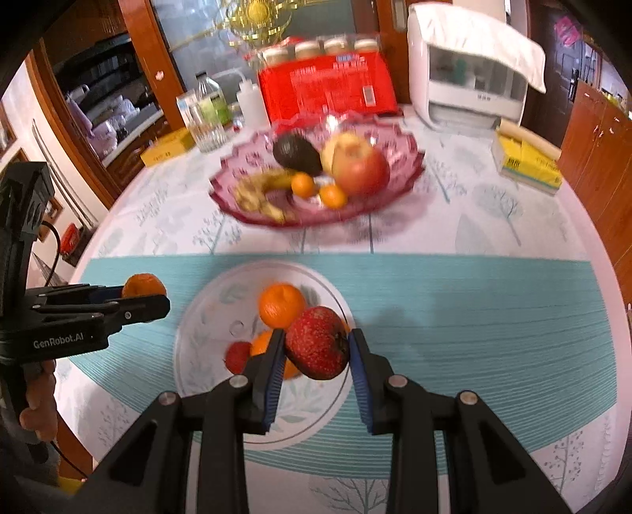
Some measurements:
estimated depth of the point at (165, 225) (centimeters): 36.6
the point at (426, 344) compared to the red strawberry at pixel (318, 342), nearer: red strawberry at pixel (318, 342)
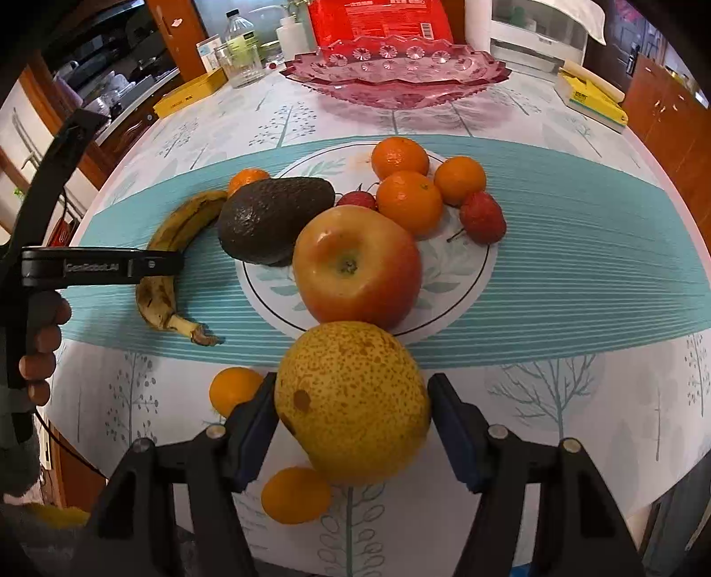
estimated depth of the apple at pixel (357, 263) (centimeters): 12.4
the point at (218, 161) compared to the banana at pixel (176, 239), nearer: banana at pixel (176, 239)
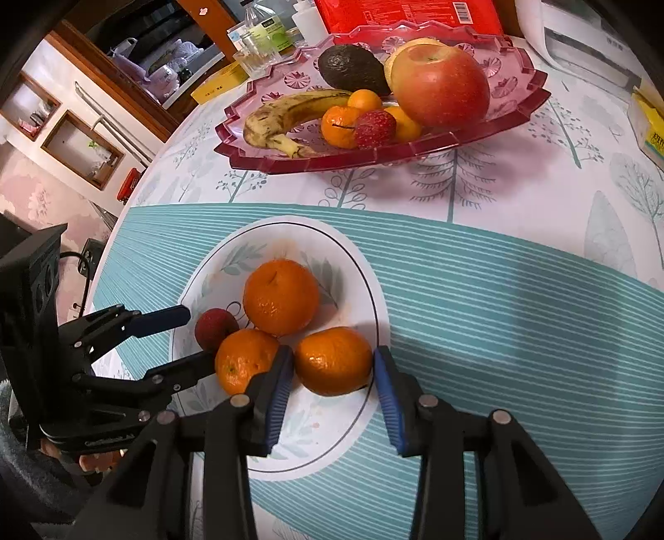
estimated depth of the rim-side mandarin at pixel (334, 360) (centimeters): 11.0
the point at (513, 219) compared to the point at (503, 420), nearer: point at (503, 420)
